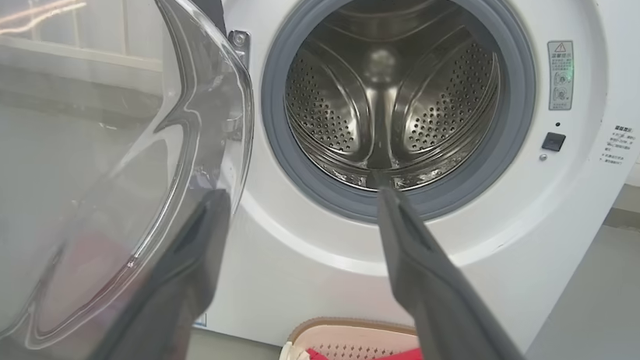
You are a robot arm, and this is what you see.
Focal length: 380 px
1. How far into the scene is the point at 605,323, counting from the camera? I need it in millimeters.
about 868 mm
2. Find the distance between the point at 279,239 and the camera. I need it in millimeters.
about 554 mm
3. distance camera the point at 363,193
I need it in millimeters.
about 541 mm
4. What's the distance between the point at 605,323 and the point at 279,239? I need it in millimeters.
about 778 mm
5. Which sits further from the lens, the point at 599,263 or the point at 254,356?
the point at 599,263
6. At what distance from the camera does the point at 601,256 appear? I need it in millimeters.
about 1097 mm
